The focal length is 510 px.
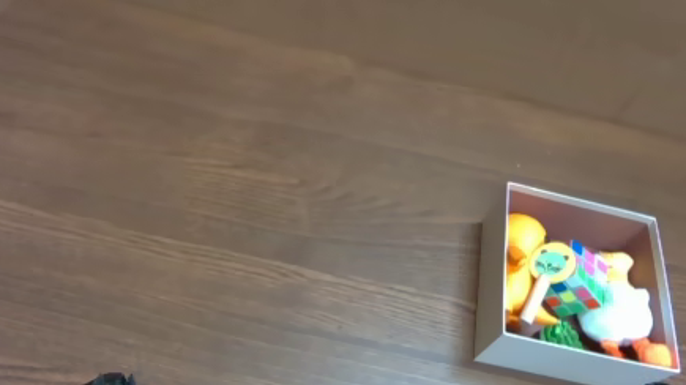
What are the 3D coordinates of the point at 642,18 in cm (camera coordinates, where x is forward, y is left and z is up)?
(65.6, -39.8, 23.2)

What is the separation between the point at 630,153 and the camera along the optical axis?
0.77 metres

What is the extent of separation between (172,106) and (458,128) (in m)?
0.40

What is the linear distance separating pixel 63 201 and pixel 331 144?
328 millimetres

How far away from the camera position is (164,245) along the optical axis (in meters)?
0.60

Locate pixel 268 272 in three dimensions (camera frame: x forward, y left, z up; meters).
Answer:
(0.593, 0.084, -0.092)

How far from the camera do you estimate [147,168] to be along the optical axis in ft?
2.15

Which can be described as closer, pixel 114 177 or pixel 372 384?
pixel 372 384

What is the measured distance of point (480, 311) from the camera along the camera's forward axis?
57.8cm

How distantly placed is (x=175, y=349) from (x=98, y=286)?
111 millimetres

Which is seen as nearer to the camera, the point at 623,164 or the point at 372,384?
the point at 372,384

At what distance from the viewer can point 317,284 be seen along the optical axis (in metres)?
0.59

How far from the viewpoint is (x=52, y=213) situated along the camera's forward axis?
0.61 metres

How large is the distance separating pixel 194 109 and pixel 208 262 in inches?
9.13

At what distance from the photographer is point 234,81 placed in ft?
2.47

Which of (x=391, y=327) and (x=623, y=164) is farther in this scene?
(x=623, y=164)

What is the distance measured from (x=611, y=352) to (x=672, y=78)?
0.43 meters

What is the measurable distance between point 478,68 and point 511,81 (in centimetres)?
5.7

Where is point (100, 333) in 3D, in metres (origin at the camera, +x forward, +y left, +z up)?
(0.534, 0.245, -0.144)

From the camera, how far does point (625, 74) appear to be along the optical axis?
72.8 cm

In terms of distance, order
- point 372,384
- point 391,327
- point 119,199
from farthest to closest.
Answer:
1. point 119,199
2. point 391,327
3. point 372,384

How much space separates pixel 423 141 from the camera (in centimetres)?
73.1

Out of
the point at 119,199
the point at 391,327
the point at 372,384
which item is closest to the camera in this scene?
the point at 372,384
